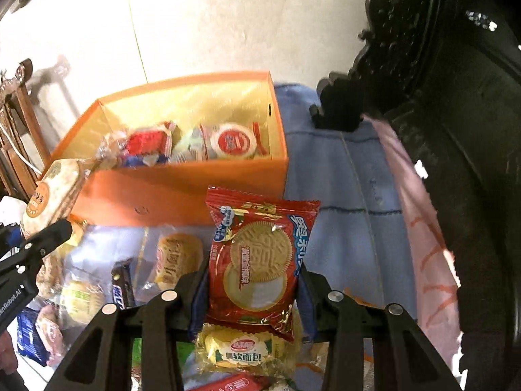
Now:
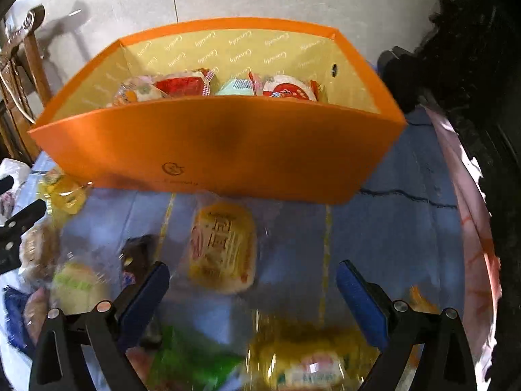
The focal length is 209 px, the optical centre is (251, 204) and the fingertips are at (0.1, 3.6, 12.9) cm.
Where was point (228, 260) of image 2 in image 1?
[179, 271]
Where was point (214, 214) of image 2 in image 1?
[170, 240]
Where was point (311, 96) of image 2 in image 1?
[251, 137]
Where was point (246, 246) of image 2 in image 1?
[192, 261]
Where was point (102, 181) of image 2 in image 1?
[94, 220]
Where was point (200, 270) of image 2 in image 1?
[162, 278]
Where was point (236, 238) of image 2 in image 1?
[184, 255]
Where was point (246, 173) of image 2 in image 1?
[193, 210]
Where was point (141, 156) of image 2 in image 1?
[119, 202]
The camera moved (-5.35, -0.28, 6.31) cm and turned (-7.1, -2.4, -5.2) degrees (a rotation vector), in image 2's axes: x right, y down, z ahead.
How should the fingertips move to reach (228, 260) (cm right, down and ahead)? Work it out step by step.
Same point in image 1: (179, 271)
Lens distortion: too large to triangulate
Depth ≈ 14.1 cm
Right of the camera = (x − centre x) × depth ÷ focal length = (228 − 251) × 14.1 ÷ 209 = -1.6 cm
Down from the camera = (y − centre y) × depth ÷ focal length = (260 − 204) × 14.1 ÷ 209 = 3.8 cm
From the fingertips = (right, down, depth) − fingertips = (-1.6, 3.8, 14.1) − (0.1, 3.6, 12.9) = (-1.7, 0.2, 1.2) cm
Between the fingers? maybe
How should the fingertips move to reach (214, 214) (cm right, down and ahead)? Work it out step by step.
Same point in image 1: (170, 240)
Lens distortion: too large to triangulate
Depth ≈ 15.7 cm
Right of the camera = (x − centre x) × depth ÷ focal length = (214 − 251) × 15.7 ÷ 209 = -2.8 cm
Down from the camera = (y − centre y) × depth ÷ focal length = (214 − 204) × 15.7 ÷ 209 = 0.8 cm
From the fingertips = (right, down, depth) − fingertips = (-2.8, 0.8, 15.7) − (0.1, 3.6, 12.9) = (-2.9, -2.8, 2.8) cm
Between the fingers? no
